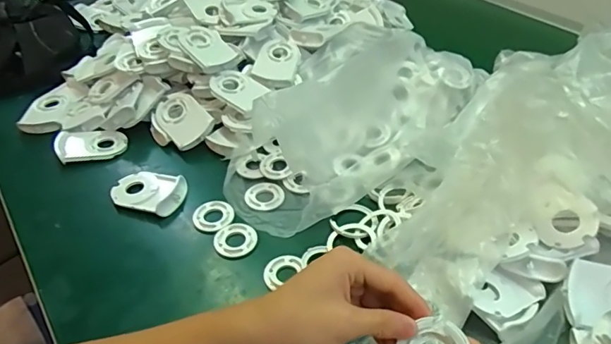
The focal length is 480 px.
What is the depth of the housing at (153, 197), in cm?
56.0
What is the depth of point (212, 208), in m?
0.53
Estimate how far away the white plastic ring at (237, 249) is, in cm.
50.5
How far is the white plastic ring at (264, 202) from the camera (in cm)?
55.6
